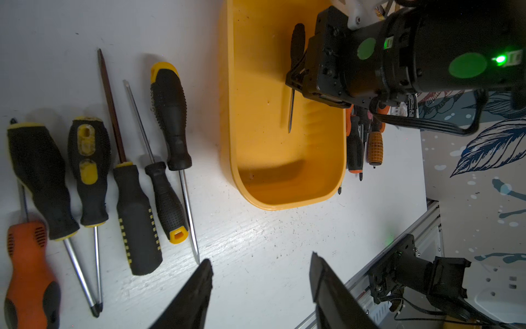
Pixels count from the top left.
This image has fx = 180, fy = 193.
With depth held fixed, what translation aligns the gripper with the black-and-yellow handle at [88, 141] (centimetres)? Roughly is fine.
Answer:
left 13 and up 4
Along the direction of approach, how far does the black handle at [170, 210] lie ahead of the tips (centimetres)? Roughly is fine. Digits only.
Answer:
7
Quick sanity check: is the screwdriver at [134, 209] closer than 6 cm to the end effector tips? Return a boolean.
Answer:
false
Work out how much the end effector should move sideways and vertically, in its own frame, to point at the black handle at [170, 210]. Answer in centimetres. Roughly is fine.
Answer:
left 9 and down 3
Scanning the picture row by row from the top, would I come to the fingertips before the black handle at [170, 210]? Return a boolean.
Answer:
false
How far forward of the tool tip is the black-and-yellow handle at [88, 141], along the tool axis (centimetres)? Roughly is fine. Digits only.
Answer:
7
